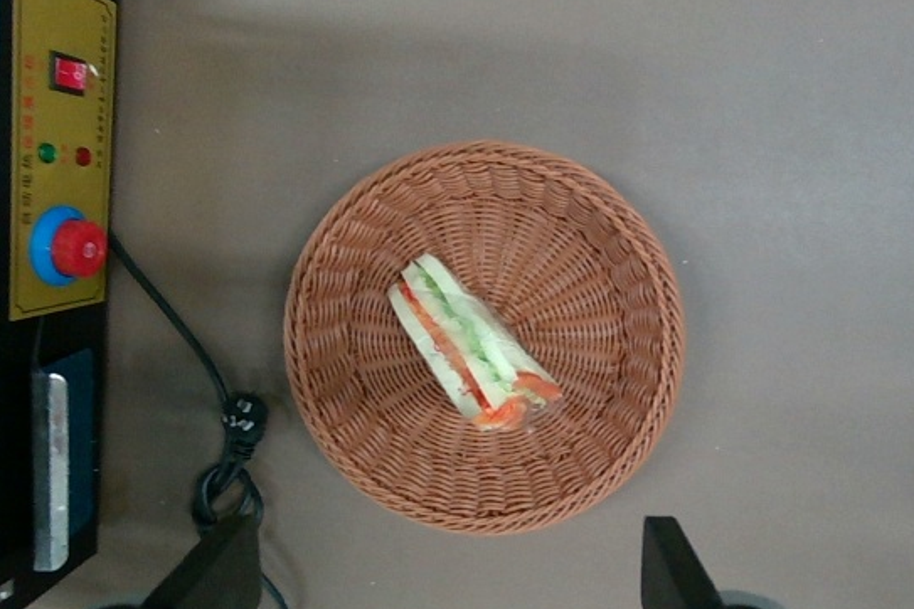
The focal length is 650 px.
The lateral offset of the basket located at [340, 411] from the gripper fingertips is 11.3 centimeters left.
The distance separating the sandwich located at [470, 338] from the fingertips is 27.1 centimeters.
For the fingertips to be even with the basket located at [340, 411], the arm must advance 33.8 centimeters.
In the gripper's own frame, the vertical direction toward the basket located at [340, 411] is down.
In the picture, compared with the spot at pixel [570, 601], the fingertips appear higher.
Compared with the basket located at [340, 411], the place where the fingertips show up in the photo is lower.
